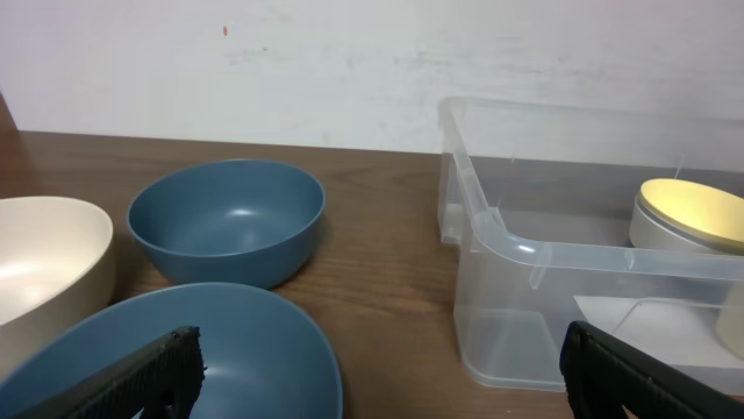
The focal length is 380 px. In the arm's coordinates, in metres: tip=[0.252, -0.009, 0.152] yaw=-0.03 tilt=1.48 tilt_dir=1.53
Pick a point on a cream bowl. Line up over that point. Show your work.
Cream bowl: at (55, 228)
Where the gripper would land: below the picture
Gap right in the picture ≈ -0.265 m
Gap up in the picture ≈ 0.202 m
Picture right, in the arm's axes = (cos(yaw), sin(yaw)) = (cos(-0.03), sin(-0.03)) = (1.000, -0.030)
Picture up, in the arm's axes = (-sin(yaw), cos(yaw)) = (0.030, 1.000)
Move = gap right × picture right + gap up × picture up = -0.265 × (1.000, -0.030) + 0.202 × (0.030, 1.000) = (-0.259, 0.210) m
Target = tip + move = (0.252, -0.009) + (-0.259, 0.210) = (-0.007, 0.201) m
Length of the move = √((-0.259)² + 0.210²) = 0.333 m
Lined up before the move (within 0.02 m)? 0.333 ≥ 0.02, so no
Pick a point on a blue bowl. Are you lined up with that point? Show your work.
Blue bowl: at (223, 219)
Where the gripper would land: below the picture
Gap right in the picture ≈ -0.149 m
Gap up in the picture ≈ 0.276 m
Picture right, in the arm's axes = (cos(yaw), sin(yaw)) = (cos(-0.03), sin(-0.03)) = (1.000, -0.030)
Picture up, in the arm's axes = (-sin(yaw), cos(yaw)) = (0.030, 1.000)
Move = gap right × picture right + gap up × picture up = -0.149 × (1.000, -0.030) + 0.276 × (0.030, 1.000) = (-0.141, 0.280) m
Target = tip + move = (0.252, -0.009) + (-0.141, 0.280) = (0.111, 0.271) m
Length of the move = √((-0.141)² + 0.280²) = 0.313 m
Lined up (within 0.02 m)? 0.313 ≥ 0.02, so no
